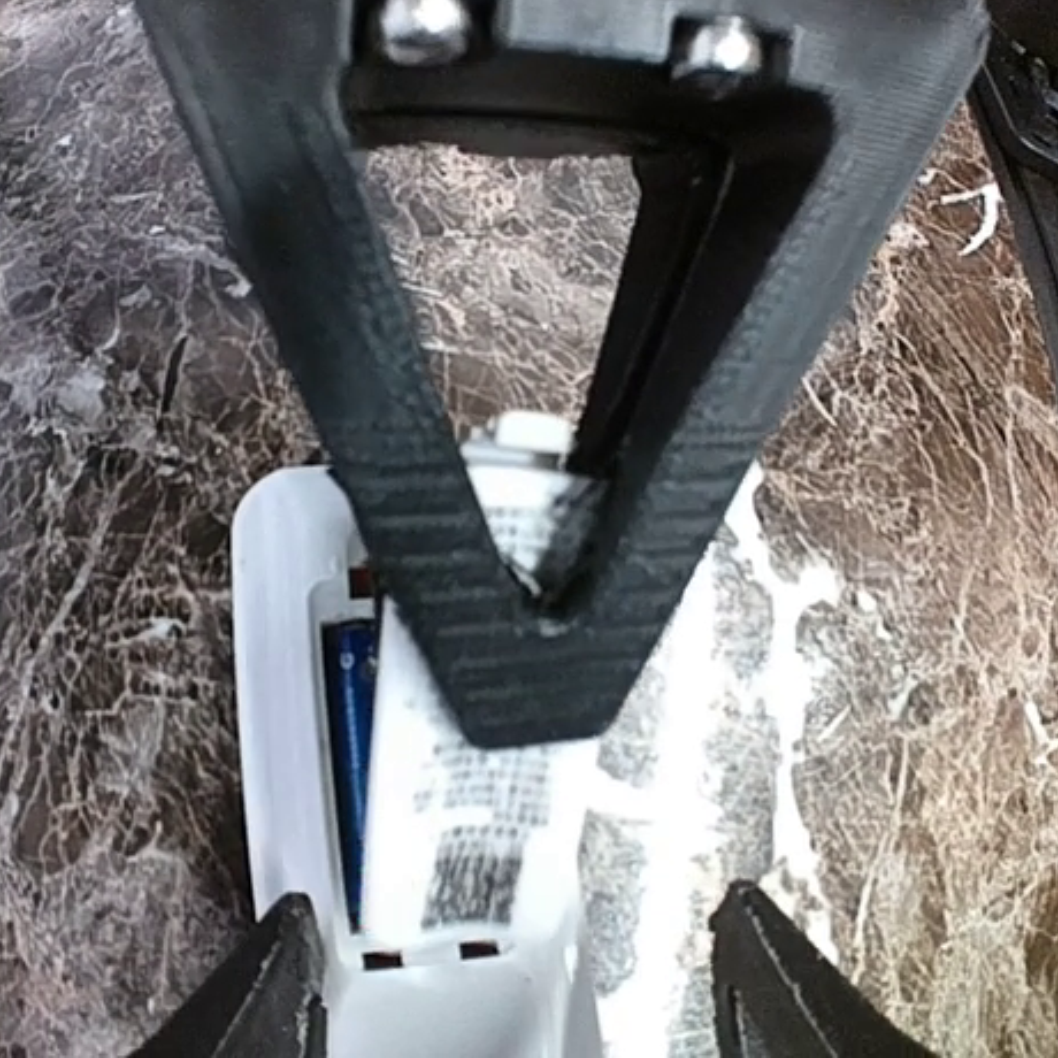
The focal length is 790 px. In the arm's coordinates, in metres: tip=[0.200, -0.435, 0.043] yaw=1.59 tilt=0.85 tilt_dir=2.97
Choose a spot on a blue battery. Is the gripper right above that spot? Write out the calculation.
Blue battery: pixel (350, 642)
Where the gripper would land: (521, 928)
Error right in the picture ~ -0.022 m
Error up in the picture ~ 0.040 m
Picture right, in the arm's axes = (cos(yaw), sin(yaw)) = (cos(1.59), sin(1.59)) = (-0.019, 1.000)
Picture up, in the arm's axes = (-sin(yaw), cos(yaw)) = (-1.000, -0.019)
Move = error right * picture right + error up * picture up = -0.022 * (-0.019, 1.000) + 0.040 * (-1.000, -0.019) = (-0.040, -0.023) m
Target = tip + move = (0.200, -0.435) + (-0.040, -0.023) = (0.160, -0.458) m
Length of the move = sqrt((-0.040)**2 + (-0.023)**2) = 0.046 m
Lined up (within 0.02 m)? 0.046 >= 0.02, so no
